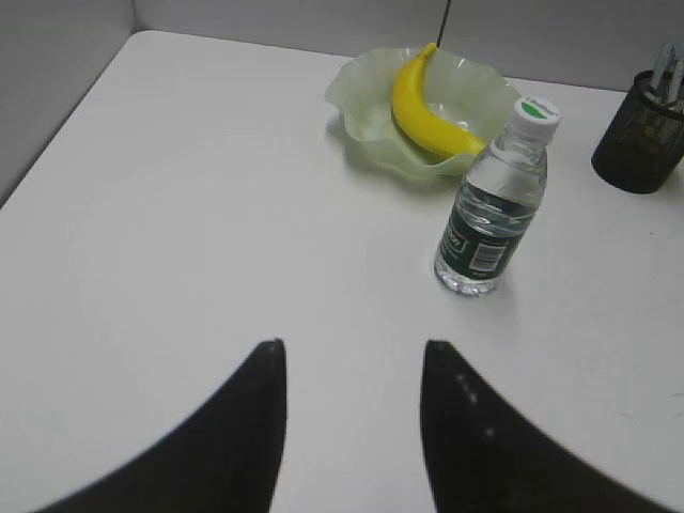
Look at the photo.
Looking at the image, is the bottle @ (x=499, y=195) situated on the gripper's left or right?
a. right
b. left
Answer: a.
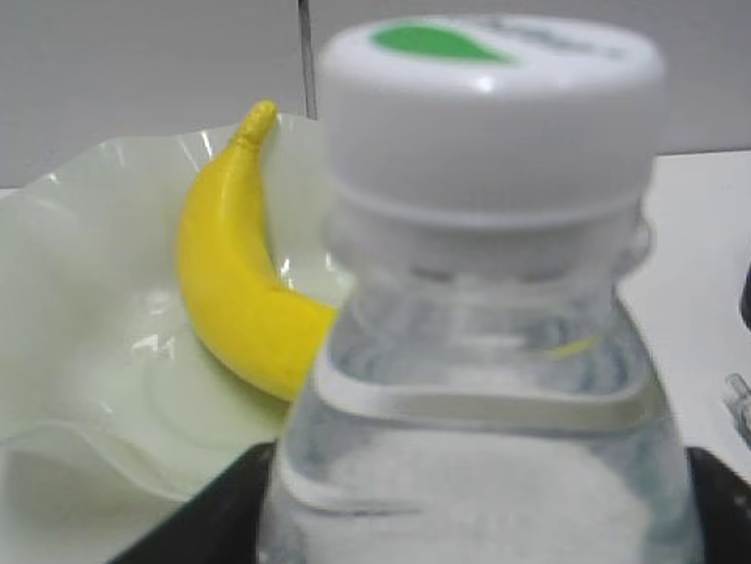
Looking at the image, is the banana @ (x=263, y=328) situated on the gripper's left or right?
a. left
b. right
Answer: a.
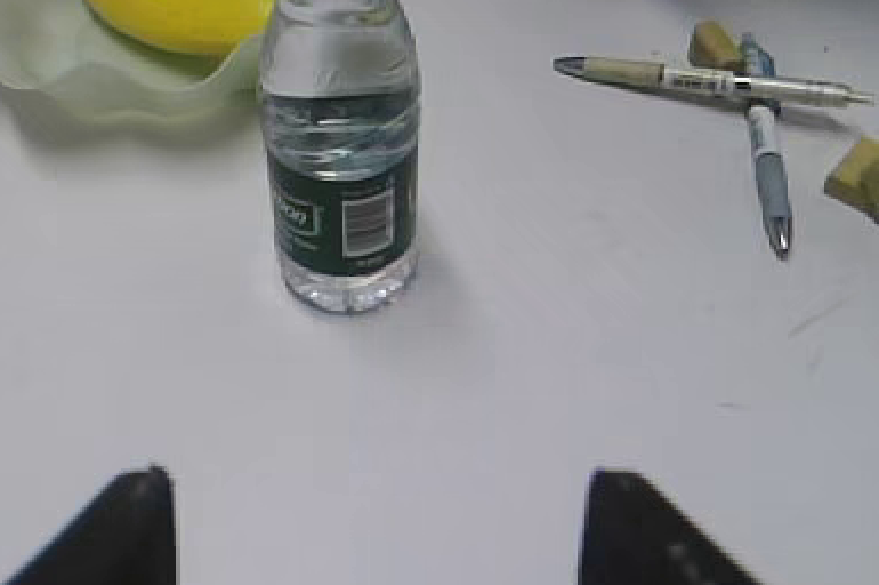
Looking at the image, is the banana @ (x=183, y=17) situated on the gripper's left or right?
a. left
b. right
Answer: a.
